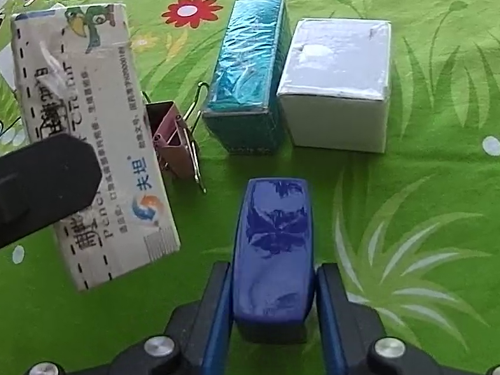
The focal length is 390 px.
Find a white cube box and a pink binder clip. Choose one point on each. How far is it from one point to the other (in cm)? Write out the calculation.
White cube box: pixel (338, 86), depth ≈ 13.7 cm
Pink binder clip: pixel (173, 144), depth ≈ 15.5 cm
Offset in the image plane ≈ 6.7 cm
Depth offset = 15.5 - 13.7 = 1.8 cm
Total distance = √(offset in the image plane² + depth offset²) = √(6.7² + 1.8²) = 6.9 cm
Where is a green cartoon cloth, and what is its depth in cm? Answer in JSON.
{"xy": [494, 220], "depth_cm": 13.9}
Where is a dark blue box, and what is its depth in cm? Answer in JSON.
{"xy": [275, 252], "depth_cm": 11.7}
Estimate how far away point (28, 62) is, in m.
0.08
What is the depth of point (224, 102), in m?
0.15
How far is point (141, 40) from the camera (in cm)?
22.4
